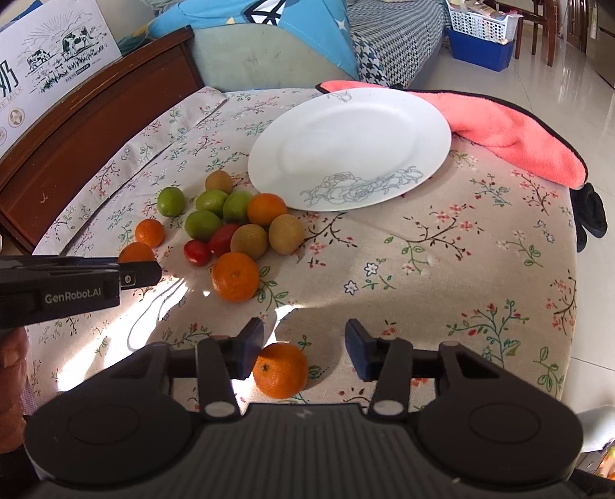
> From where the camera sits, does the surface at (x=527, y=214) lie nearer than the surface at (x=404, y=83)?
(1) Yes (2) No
(1)
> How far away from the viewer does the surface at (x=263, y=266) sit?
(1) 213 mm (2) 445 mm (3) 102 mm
(1)
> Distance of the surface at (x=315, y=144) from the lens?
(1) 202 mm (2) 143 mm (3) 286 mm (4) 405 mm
(3)
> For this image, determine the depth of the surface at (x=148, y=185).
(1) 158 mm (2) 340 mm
(2)
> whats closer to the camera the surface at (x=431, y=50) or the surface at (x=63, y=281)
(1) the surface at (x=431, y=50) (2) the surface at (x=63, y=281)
(2)
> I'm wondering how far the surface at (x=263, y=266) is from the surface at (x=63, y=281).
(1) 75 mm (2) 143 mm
(2)
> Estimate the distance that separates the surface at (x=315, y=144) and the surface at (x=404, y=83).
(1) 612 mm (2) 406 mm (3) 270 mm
(1)
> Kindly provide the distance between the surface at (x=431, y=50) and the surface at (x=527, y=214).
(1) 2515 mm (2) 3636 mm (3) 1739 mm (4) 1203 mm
(4)
